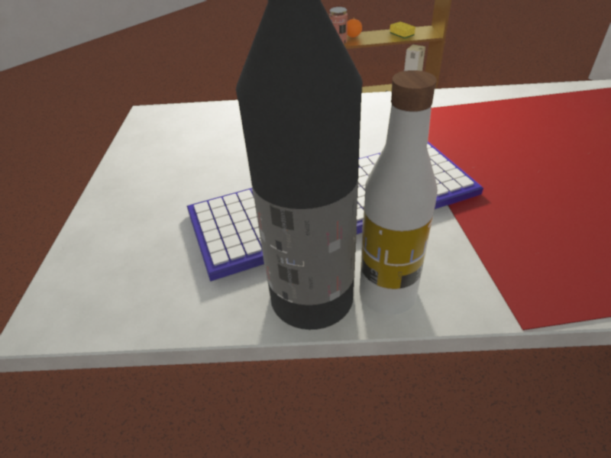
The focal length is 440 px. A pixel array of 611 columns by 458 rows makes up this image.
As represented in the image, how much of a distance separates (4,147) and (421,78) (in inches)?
89.94

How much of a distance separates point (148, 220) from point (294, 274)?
0.897 ft

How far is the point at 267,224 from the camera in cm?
35.0

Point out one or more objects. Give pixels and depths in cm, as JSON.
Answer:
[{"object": "bottle", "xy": [399, 200], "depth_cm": 34.1}]

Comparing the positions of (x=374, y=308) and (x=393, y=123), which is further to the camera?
(x=374, y=308)

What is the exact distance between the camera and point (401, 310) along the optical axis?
434 millimetres

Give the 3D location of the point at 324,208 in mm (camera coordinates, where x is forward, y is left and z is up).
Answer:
(326, -15, 15)

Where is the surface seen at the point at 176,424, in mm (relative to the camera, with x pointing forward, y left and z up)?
(1029, 304, -463)

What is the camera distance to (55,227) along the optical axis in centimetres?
158.3

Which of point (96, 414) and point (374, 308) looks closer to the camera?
point (374, 308)

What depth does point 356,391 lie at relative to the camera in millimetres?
1068

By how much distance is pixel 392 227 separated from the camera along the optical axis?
35.9 centimetres

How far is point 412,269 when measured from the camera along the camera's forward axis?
395 mm

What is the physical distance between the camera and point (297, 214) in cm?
32.7

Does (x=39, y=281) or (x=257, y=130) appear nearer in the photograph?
(x=257, y=130)

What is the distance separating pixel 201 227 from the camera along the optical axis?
524mm

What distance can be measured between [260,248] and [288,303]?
0.323ft

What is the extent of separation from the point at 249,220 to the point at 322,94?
279 mm
